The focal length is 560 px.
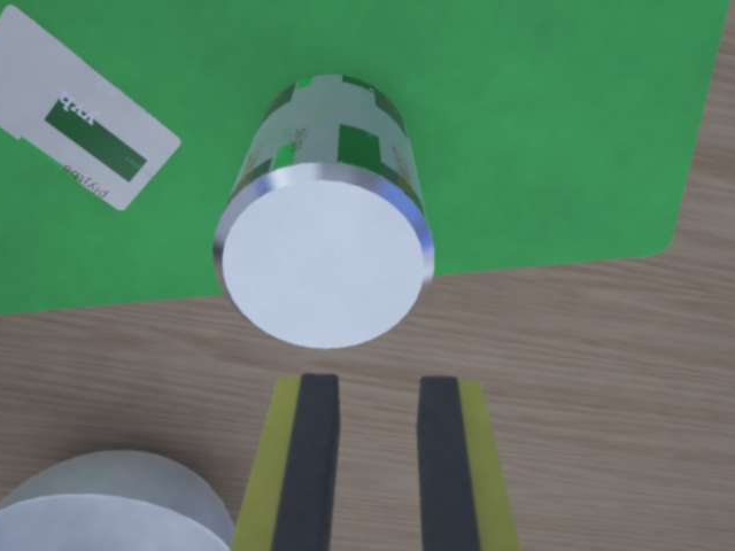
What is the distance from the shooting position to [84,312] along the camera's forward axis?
33.2 cm

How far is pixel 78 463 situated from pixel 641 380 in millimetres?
366

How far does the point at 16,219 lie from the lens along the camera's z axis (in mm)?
295

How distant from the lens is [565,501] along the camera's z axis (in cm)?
44.6

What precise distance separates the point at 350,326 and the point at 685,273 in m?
0.230

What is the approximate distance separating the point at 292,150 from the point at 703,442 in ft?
1.288

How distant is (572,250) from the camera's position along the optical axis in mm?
313

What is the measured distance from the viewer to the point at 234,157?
279 mm

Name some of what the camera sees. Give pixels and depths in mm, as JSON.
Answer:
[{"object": "can", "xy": [326, 219], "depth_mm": 175}, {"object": "bowl", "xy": [106, 514], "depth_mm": 432}, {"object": "card", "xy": [64, 109], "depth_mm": 263}]

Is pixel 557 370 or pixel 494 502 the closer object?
pixel 494 502

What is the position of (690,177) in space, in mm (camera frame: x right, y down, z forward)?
(170, -51, 290)

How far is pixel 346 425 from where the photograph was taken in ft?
1.282

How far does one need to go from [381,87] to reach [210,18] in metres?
0.080

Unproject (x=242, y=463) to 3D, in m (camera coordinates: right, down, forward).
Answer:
(-0.091, 0.137, 0.411)

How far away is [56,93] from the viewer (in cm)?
25.9

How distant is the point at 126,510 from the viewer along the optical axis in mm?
432

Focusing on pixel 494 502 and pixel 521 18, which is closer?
pixel 494 502
